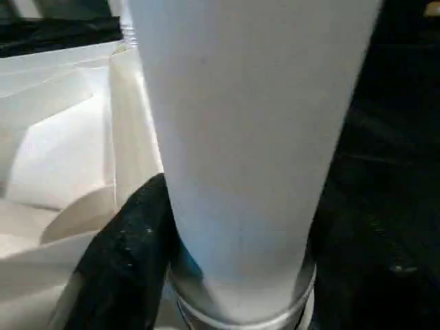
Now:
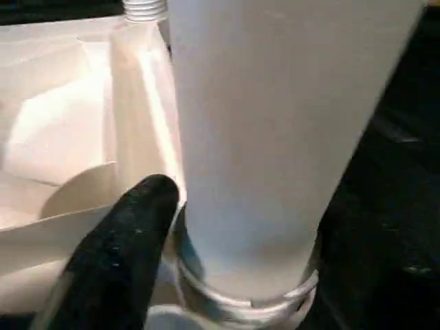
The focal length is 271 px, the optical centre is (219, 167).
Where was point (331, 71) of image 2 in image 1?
out of view
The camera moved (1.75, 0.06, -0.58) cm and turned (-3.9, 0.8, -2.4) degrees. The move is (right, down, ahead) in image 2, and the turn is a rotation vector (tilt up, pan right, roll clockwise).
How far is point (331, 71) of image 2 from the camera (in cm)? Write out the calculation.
Same point in image 1: out of view, so can't triangulate
Depth by eye ≈ 3.9 cm
